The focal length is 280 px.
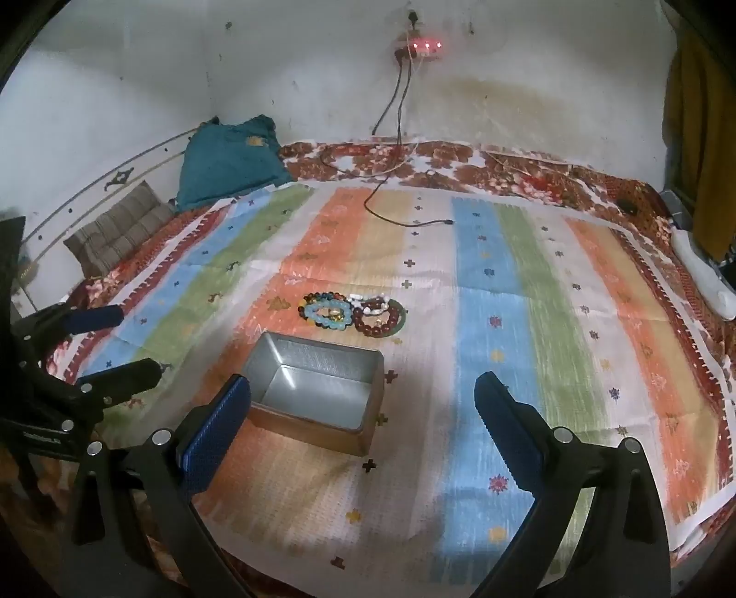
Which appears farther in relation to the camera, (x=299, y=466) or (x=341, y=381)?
(x=341, y=381)

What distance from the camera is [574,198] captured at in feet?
2.278

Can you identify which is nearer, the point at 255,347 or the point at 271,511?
the point at 271,511

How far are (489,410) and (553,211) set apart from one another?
2.641 ft

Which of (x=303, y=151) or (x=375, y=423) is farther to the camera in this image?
(x=303, y=151)

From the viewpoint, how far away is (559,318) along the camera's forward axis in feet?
1.245

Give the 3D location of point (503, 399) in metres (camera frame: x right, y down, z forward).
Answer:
(0.048, 0.035, 0.088)

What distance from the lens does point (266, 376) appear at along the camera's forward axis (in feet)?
1.021

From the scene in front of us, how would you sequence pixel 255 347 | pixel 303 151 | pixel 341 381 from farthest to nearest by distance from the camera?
pixel 303 151 → pixel 341 381 → pixel 255 347

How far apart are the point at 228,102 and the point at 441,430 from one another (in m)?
1.469

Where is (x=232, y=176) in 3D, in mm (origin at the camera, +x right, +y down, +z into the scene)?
(-447, -413, 796)

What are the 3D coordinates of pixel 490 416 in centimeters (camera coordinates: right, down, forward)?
(4.7, 4.4, 9.4)

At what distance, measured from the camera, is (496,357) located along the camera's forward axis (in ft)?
1.116

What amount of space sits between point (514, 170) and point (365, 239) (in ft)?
2.090

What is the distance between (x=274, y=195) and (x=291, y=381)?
610 millimetres

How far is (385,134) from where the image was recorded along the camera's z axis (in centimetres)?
96.9

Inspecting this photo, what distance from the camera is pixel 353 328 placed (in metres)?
0.394

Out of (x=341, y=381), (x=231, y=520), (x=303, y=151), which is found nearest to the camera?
(x=231, y=520)

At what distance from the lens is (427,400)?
30.2 cm

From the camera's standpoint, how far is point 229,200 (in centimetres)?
75.7

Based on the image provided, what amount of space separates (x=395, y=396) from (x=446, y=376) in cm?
6.8

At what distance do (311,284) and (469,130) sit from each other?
86.9cm

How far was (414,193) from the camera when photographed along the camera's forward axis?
71.6 centimetres
